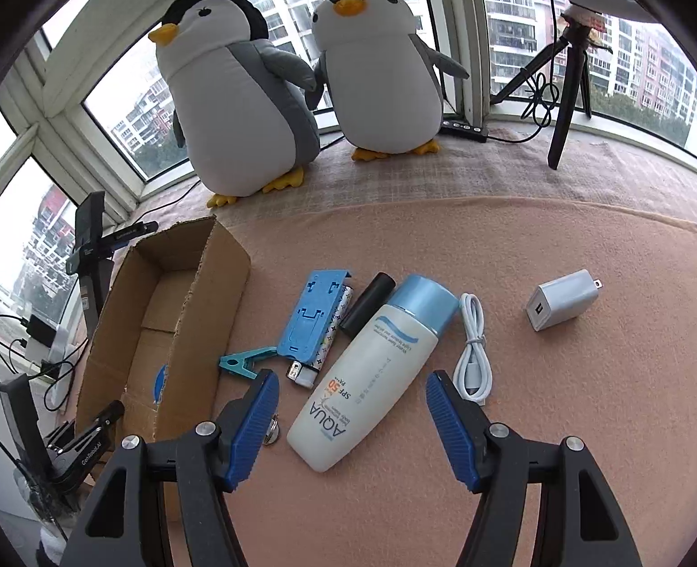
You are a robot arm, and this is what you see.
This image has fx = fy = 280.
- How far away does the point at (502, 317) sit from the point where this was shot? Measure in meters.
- 0.177 m
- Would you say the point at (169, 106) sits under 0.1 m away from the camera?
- no
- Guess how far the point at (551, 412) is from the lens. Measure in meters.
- 0.132 m
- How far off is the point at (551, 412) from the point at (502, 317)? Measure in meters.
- 0.078 m
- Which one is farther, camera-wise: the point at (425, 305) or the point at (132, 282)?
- the point at (132, 282)
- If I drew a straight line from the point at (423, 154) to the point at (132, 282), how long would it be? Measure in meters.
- 0.381 m
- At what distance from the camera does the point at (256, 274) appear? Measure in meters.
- 0.259 m
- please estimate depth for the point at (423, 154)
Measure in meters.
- 0.296 m
